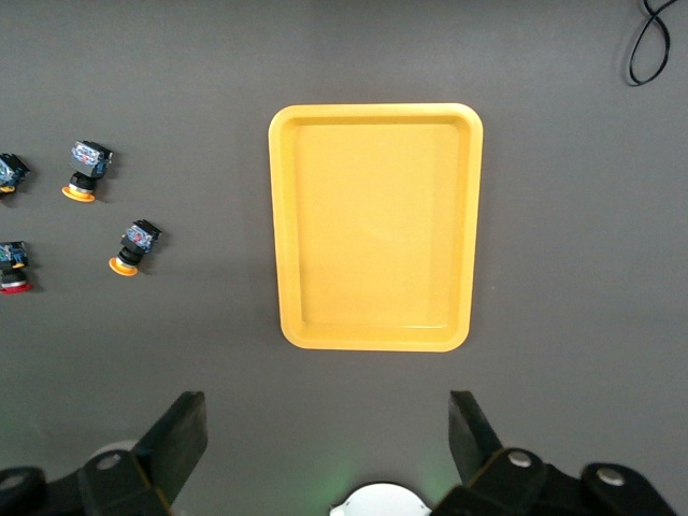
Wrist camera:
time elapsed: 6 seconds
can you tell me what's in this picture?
a gray surface with an empty yellow tray in the middle, four small black devices with colored ends on the left, a black cable in the top corner, and black gripper parts along the bottom.
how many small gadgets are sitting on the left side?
there are four of them on the left side.
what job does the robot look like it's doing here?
it looks like it's getting ready to put the small items into the tray.
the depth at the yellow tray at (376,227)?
57.3 cm
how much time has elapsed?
6 seconds
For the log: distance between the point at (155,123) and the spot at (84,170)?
11.6 cm
